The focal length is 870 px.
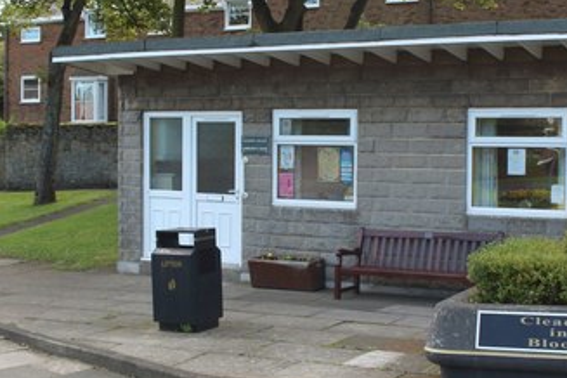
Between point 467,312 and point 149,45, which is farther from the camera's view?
point 149,45

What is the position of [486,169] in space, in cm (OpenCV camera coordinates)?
(255, -25, 1081)

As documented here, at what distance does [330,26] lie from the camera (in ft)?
115

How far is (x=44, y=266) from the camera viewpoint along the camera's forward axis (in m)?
16.4

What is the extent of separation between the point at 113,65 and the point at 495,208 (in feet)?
20.3

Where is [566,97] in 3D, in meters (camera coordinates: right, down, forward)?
(3.34, -1.07, 10.07)

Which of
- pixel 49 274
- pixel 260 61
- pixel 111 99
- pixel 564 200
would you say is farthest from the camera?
pixel 111 99

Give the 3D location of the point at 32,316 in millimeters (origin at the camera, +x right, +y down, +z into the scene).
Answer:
(-3000, 1523, 10844)

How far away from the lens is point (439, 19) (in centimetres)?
3245

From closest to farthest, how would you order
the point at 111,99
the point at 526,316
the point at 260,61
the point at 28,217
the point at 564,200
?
the point at 526,316 → the point at 564,200 → the point at 260,61 → the point at 28,217 → the point at 111,99

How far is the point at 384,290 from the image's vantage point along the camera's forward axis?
11467 mm

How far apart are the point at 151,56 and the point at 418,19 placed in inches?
859

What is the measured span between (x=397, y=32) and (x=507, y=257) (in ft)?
14.4

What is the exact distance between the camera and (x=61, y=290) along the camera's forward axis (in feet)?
42.9

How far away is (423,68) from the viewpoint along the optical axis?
11.0 meters

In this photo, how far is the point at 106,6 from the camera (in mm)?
23417

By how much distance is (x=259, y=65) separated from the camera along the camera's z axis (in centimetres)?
1240

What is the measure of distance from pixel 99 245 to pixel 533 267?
1235 centimetres

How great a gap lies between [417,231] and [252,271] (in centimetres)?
249

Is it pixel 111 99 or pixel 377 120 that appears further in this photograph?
pixel 111 99

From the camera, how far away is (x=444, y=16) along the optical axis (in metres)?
32.1

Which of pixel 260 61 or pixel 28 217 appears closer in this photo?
pixel 260 61

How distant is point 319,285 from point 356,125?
2.20 metres
